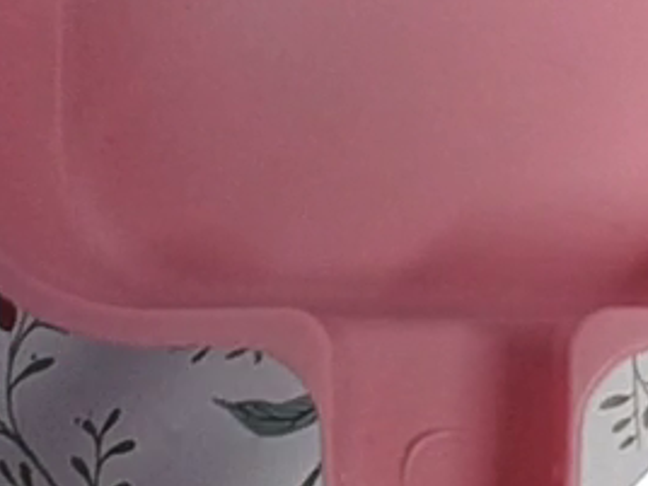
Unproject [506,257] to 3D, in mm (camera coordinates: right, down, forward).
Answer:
(25, 2, 110)

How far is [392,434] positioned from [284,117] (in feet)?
0.17

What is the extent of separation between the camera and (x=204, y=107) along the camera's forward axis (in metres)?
0.12

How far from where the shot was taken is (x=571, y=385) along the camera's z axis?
7.7 centimetres

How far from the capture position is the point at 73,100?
0.396 ft

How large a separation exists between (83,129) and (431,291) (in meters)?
0.06

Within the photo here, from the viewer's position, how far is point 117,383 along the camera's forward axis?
0.683ft

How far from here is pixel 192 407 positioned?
20.6 cm

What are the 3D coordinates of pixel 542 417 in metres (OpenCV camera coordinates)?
(0.021, 0.017, 0.079)

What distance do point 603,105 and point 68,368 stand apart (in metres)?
0.15

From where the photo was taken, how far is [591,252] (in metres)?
0.11

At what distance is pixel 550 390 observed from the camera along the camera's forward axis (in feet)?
0.26

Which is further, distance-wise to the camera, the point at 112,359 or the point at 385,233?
the point at 112,359

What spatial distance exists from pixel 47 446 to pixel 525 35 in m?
0.16

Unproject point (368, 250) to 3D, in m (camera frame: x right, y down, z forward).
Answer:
(0.006, 0.001, 0.113)

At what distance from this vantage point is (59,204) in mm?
116

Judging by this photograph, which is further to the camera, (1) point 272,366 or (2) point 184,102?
(1) point 272,366

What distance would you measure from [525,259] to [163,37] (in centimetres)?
6.2

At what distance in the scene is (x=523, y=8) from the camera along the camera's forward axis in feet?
0.36
